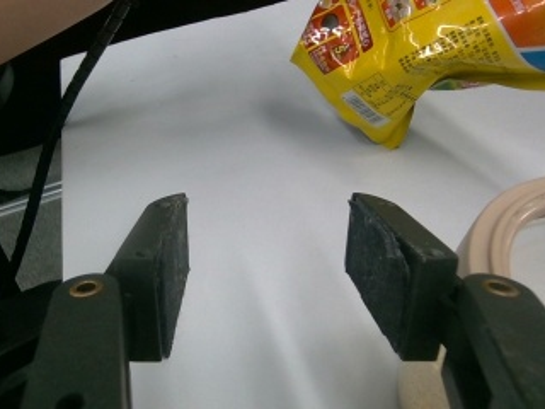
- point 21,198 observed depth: 1.172 m
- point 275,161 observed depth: 0.263 m
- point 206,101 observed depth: 0.318 m
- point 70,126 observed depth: 0.306 m
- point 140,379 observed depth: 0.169 m
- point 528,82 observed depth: 0.195 m
